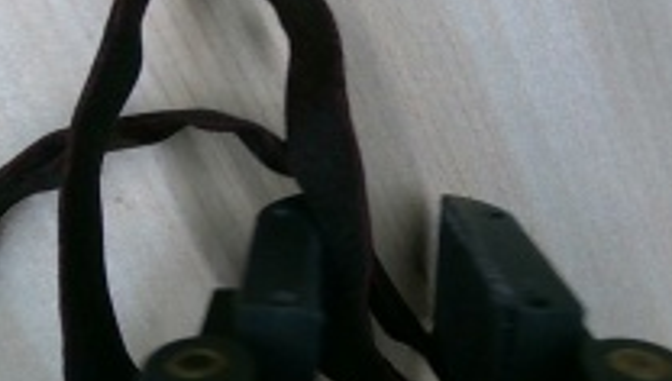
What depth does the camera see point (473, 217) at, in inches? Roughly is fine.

3 inches or so.

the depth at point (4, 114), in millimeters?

It's 103 millimeters away.

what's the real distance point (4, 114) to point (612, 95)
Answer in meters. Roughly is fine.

Roughly 0.09 meters.

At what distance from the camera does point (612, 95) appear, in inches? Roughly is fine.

Somewhere near 4 inches.

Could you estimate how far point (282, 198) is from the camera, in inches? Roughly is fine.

That's 4 inches.

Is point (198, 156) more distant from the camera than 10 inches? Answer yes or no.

No.

